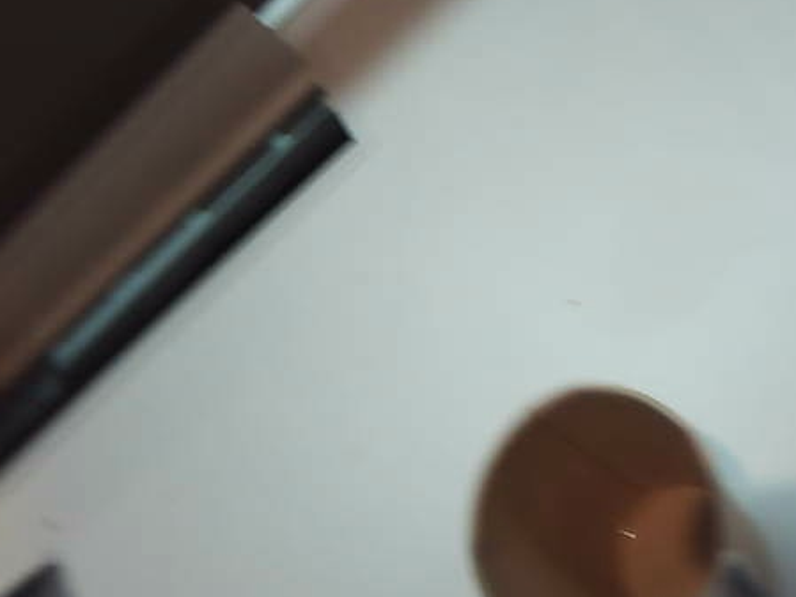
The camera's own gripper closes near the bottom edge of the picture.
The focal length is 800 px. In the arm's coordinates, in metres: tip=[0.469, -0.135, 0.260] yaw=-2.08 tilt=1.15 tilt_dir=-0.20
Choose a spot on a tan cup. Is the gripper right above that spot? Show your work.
Tan cup: at (601, 519)
Spot straight below the gripper: below the image
Error right in the image ≈ -0.057 m
Error up in the image ≈ 0.057 m
Image right, in the arm's axes = (cos(yaw), sin(yaw)) = (cos(-2.08), sin(-2.08)) = (-0.487, -0.873)
Image up, in the arm's axes = (-sin(yaw), cos(yaw)) = (0.873, -0.487)
Move = error right × image right + error up × image up = -0.057 × (-0.487, -0.873) + 0.057 × (0.873, -0.487) = (0.078, 0.022) m
New position = tip + move = (0.469, -0.135) + (0.078, 0.022) = (0.547, -0.113) m
Distance to move = √(0.078² + 0.022²) = 0.081 m
Lined up (within 0.02 m)? 0.081 ≥ 0.02, so no
